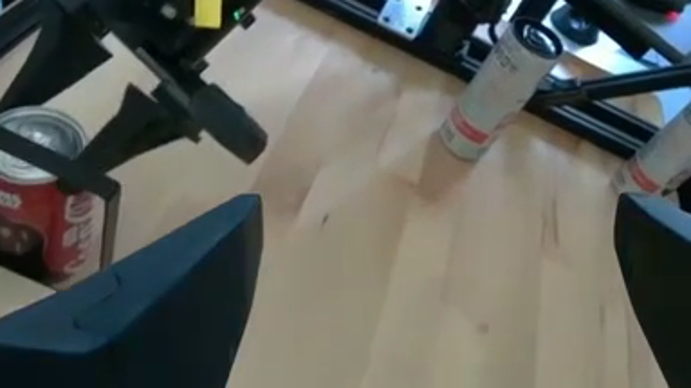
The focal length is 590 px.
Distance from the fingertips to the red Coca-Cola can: 31 cm.
